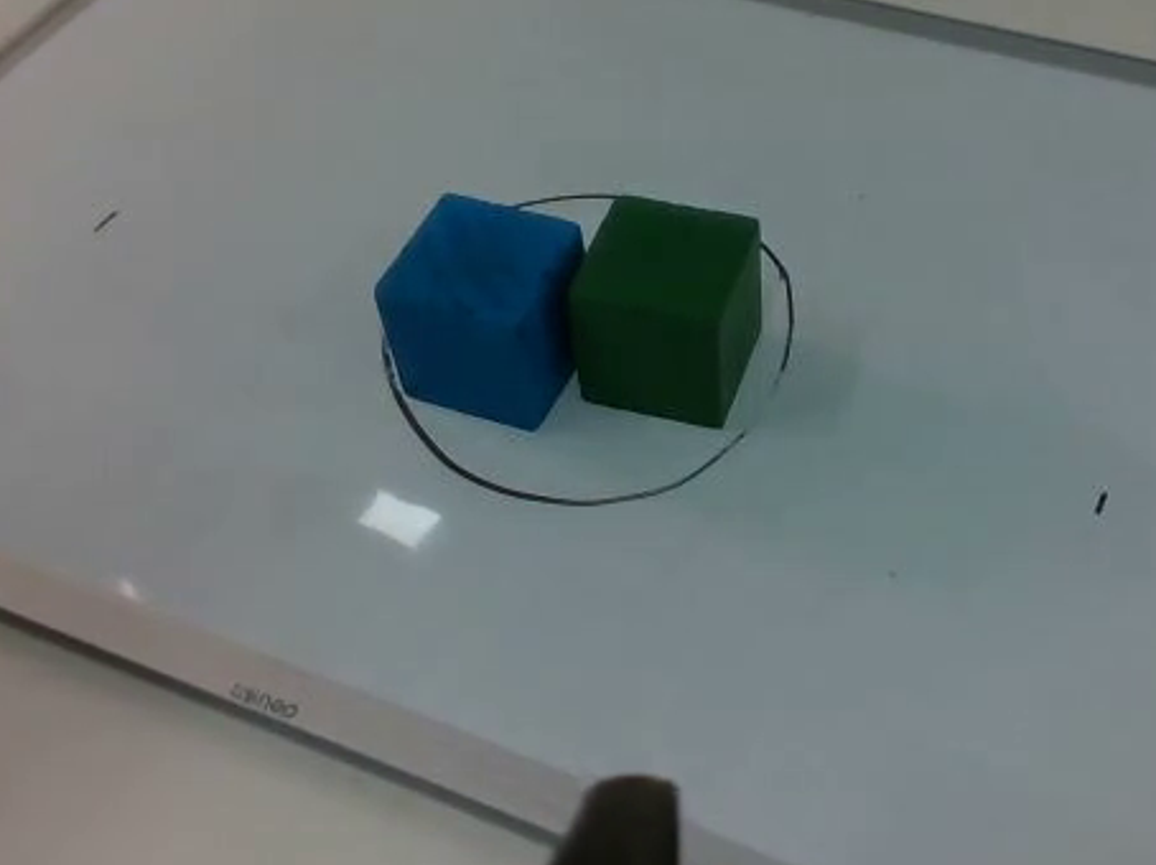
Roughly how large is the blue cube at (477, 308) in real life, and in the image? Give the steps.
Physical span ≈ 6.6 cm
Opposite edges: (456, 409), (500, 207)
Span in the image = √((500 − 456)² + (409 − 207)²) = 207 px
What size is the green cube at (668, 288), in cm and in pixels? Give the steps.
Physical span ≈ 6.7 cm
Opposite edges: (644, 413), (685, 206)
Span in the image = √((685 − 644)² + (413 − 206)²) = 211 px
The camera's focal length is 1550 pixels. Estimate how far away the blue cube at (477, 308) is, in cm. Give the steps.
Distance from the camera = focal length × physical span ÷ span in the image = 1550 × 6.6 ÷ 207 = 49.4 cm
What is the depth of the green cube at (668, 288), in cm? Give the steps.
Distance from the camera = focal length × physical span ÷ span in the image = 1550 × 6.7 ÷ 211 = 49.2 cm
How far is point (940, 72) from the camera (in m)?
0.62
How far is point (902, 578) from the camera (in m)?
0.46
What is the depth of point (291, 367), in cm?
52.9
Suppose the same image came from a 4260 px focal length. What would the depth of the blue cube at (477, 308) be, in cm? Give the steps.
Distance from the camera = focal length × physical span ÷ span in the image = 4260 × 6.6 ÷ 207 = 135.8 cm
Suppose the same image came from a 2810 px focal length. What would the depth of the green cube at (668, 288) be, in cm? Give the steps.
Distance from the camera = focal length × physical span ÷ span in the image = 2810 × 6.7 ÷ 211 = 89.2 cm
